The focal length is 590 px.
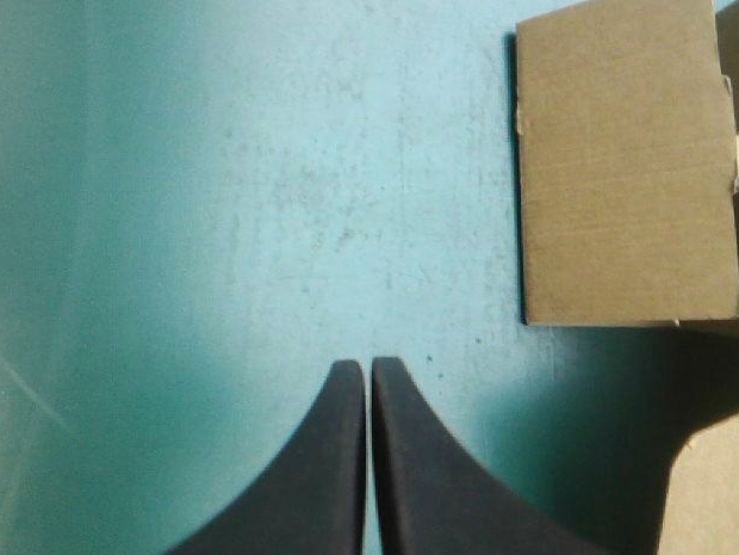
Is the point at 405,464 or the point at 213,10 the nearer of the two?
the point at 405,464

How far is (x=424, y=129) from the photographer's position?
32.2 cm

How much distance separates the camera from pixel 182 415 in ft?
0.87

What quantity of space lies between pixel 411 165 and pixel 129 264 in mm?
151

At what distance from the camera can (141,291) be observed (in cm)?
26.6

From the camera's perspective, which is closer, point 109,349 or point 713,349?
point 109,349

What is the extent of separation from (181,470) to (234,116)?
0.17m

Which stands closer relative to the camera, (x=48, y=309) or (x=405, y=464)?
(x=405, y=464)

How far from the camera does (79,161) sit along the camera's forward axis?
26.4 centimetres

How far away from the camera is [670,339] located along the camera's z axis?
1.161ft

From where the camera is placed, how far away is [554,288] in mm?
307

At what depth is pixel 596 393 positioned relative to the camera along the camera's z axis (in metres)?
0.34

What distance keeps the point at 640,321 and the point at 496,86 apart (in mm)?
154

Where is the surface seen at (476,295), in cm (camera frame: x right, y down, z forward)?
(5.8, 1.0, 32.1)

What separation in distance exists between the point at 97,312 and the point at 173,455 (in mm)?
71

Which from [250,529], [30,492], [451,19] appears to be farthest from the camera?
[451,19]

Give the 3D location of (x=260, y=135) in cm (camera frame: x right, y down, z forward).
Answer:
(-5.5, -7.1, 29.2)

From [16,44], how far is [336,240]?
0.17 m

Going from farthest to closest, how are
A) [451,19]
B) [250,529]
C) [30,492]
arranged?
[451,19]
[30,492]
[250,529]

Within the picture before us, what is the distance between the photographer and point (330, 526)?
2.58 inches

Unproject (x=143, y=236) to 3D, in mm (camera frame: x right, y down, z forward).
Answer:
(-103, -19, 269)

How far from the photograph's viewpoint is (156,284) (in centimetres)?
26.8

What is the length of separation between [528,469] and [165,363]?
0.19 meters
